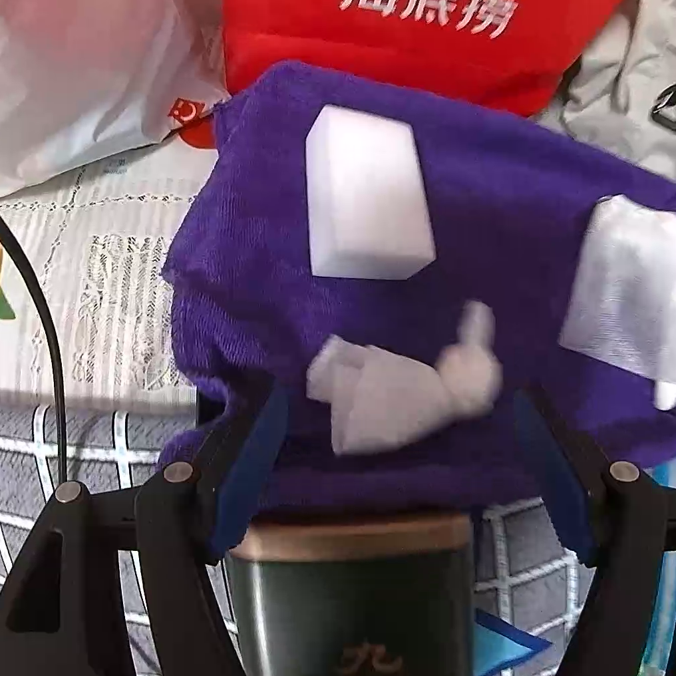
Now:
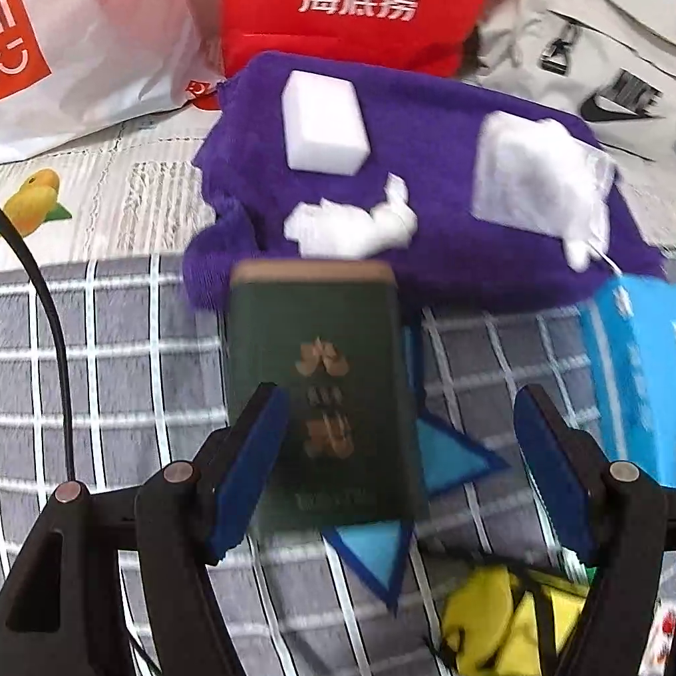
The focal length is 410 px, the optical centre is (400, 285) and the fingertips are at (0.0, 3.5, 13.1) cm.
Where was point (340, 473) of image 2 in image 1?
out of view
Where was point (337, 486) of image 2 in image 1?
out of view
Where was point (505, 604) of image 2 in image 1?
out of view
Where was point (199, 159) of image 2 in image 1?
[175, 254]
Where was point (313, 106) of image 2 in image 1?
[352, 173]
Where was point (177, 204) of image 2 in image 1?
[149, 312]
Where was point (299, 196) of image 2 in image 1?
[330, 321]
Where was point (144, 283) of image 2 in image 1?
[110, 457]
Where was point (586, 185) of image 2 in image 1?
out of view
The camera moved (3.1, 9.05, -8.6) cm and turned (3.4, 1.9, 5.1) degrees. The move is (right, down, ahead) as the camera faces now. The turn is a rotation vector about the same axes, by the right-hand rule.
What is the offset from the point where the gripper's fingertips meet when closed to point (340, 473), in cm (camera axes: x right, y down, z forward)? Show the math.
Match in image 1: out of view, so can't triangulate
Estimated depth: about 14.6 cm
Right of the camera: about -2.3 cm
Down from the camera: about 7.3 cm
From the fingertips = (right, down, depth) - fingertips = (-2.3, 7.3, 14.6) - (0.0, 3.5, 13.1) = (-2.3, 3.8, 1.5) cm
Between the fingers? no
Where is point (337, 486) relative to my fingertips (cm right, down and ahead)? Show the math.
Match in image 1: out of view, so can't triangulate
Estimated depth: about 14.3 cm
Right of the camera: about -2.4 cm
Down from the camera: about 7.8 cm
From the fingertips = (right, down, depth) - fingertips = (-2.4, 7.8, 14.3) - (0.0, 3.5, 13.1) = (-2.4, 4.3, 1.2) cm
Between the fingers? no
